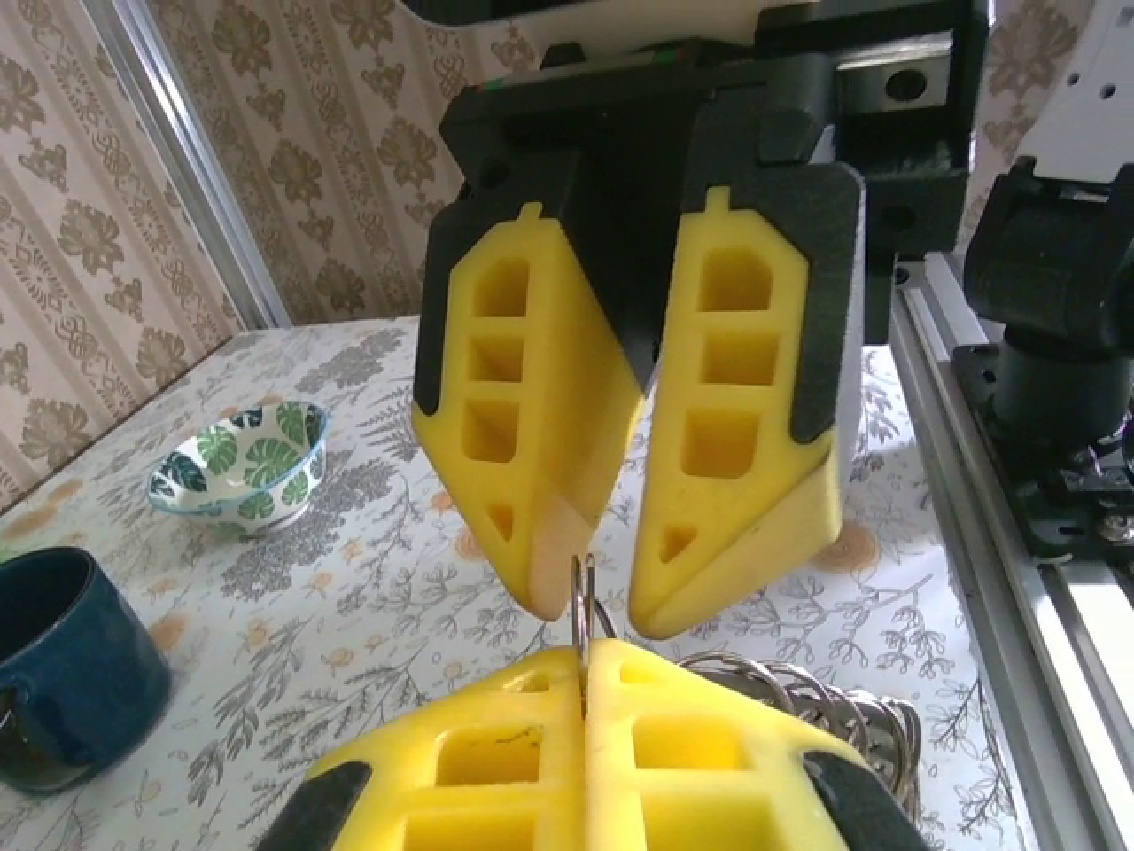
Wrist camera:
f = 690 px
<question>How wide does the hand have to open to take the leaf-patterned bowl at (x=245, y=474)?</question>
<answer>11 cm.</answer>
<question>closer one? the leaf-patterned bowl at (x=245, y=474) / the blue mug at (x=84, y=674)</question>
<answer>The blue mug.</answer>
